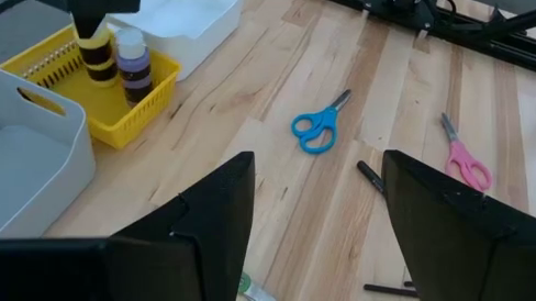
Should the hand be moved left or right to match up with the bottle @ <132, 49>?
left
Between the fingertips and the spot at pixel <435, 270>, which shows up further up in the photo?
the fingertips
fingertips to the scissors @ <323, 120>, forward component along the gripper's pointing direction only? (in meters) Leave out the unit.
0.323
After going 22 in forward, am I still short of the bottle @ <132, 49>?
no
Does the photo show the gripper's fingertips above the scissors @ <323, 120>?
no
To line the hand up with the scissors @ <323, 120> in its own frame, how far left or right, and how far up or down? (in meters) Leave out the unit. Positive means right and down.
(0.028, 0.115)
